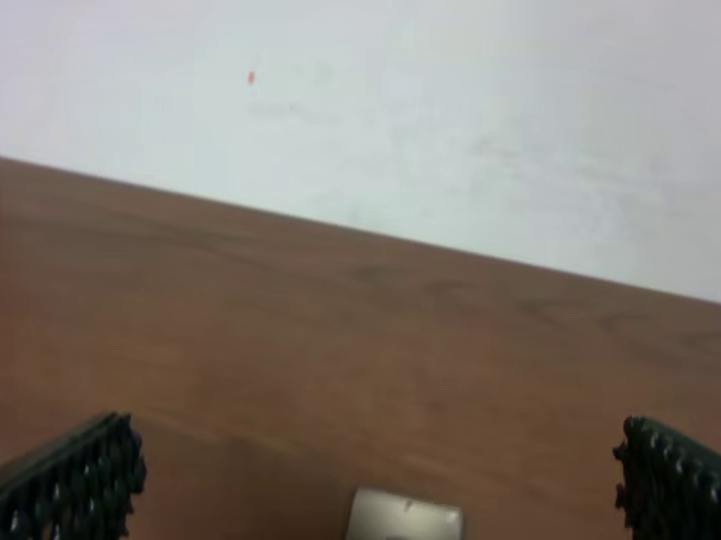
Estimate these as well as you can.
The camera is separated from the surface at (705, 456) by 7.0cm.
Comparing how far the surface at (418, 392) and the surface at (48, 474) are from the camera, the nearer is the surface at (48, 474).
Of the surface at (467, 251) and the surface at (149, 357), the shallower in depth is the surface at (149, 357).
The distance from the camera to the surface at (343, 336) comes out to 46.7cm.
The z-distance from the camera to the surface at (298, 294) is 51.0cm.
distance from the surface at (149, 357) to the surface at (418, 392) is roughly 22.6cm
